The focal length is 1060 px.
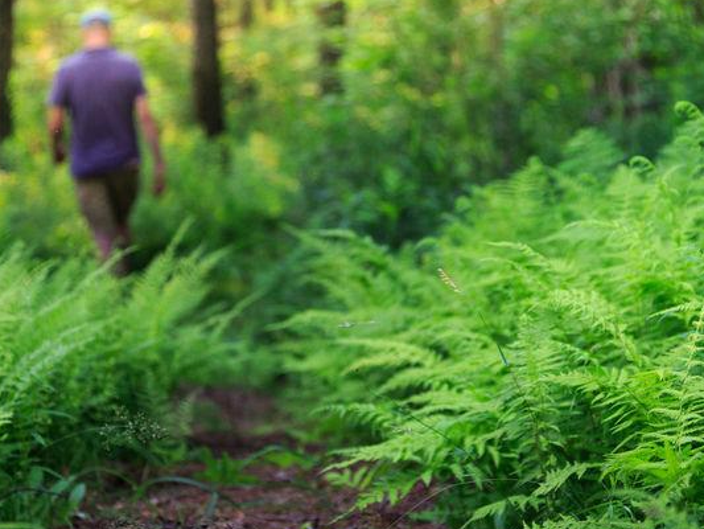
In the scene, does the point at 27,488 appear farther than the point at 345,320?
No

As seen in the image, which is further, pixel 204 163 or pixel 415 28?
pixel 204 163

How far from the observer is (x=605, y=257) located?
4.31 metres

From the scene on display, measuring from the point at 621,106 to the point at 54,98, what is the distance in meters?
4.90

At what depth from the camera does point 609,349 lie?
4.10m

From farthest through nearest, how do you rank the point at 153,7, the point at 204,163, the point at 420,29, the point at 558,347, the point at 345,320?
the point at 153,7, the point at 204,163, the point at 420,29, the point at 345,320, the point at 558,347

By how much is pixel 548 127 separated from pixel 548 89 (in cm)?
54

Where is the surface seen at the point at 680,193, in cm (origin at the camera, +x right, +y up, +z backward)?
(161, 35, -507)

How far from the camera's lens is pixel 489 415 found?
3880 millimetres

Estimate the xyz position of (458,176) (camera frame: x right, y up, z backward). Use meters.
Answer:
(0.97, 0.80, -9.56)

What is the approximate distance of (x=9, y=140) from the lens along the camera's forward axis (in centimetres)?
1282

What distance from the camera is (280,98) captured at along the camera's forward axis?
62.6ft

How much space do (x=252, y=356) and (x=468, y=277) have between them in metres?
1.77

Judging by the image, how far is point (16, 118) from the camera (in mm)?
14583

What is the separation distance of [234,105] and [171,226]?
942 cm

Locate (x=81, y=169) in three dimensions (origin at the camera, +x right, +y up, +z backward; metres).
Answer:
(-2.24, 0.79, -9.11)

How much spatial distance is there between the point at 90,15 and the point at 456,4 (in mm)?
3868

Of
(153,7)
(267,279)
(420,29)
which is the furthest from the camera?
(153,7)

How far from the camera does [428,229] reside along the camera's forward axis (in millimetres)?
9012

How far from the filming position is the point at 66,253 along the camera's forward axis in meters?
9.95

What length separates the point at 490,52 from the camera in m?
10.6

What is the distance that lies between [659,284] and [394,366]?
5.02 ft

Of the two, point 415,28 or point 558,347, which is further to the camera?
point 415,28
